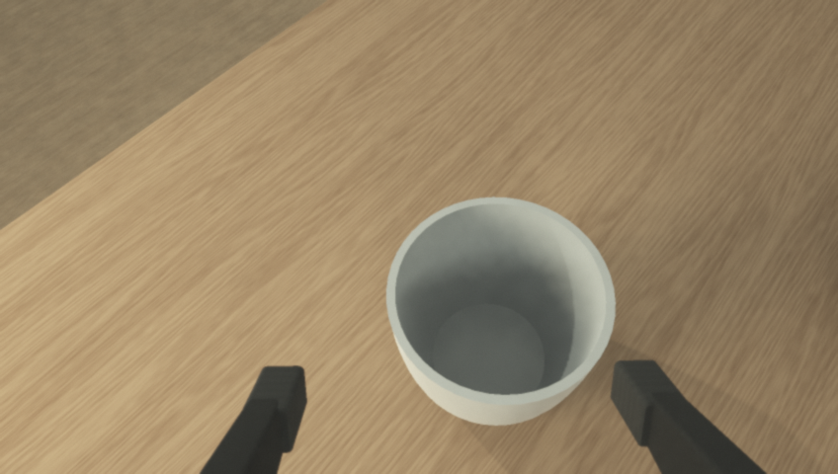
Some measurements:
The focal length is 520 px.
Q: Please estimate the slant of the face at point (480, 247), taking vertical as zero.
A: Approximately 5°
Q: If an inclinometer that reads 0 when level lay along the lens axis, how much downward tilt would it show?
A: Approximately 59°
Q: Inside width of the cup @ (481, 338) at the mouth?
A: Approximately 8.7 centimetres
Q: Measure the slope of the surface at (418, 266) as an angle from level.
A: Approximately 88°
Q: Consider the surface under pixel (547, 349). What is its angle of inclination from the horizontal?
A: Approximately 68°
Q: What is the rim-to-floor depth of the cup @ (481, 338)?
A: Approximately 8.6 centimetres
